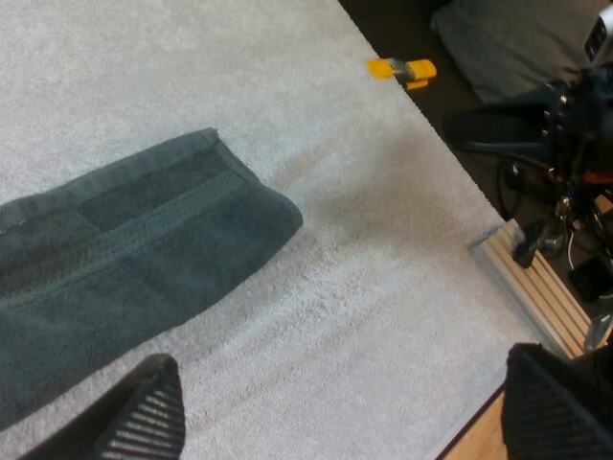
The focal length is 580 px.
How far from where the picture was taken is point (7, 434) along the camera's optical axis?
13.46 inches

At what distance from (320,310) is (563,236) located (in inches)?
32.42

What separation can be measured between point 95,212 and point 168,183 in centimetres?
6.6

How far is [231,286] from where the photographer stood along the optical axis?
0.460 meters

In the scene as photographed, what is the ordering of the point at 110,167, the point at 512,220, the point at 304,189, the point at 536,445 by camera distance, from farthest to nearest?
the point at 512,220, the point at 304,189, the point at 110,167, the point at 536,445

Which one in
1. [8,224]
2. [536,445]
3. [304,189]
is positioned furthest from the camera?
[304,189]

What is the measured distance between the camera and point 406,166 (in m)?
0.647

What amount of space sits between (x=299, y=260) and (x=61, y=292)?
0.194 meters

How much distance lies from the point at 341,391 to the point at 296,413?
46 millimetres

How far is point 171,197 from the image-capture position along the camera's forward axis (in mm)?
473

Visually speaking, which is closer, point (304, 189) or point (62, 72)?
point (62, 72)

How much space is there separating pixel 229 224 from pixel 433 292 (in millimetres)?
216

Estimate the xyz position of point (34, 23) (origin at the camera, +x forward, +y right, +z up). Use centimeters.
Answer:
(49.1, -23.8, 18.2)

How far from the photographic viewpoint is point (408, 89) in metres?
0.772

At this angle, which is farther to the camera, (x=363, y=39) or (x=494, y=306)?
(x=363, y=39)

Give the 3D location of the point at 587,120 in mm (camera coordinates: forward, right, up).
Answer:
(366, 167, 75)

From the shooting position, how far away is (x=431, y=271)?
58.5cm

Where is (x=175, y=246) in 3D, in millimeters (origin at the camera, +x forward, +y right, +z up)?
(454, -111, -5)

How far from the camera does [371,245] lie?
1.843 ft

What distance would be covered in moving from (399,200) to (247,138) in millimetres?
175

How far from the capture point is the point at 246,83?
0.583 metres

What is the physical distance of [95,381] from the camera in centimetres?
38.0

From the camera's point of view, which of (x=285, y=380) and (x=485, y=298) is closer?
(x=285, y=380)
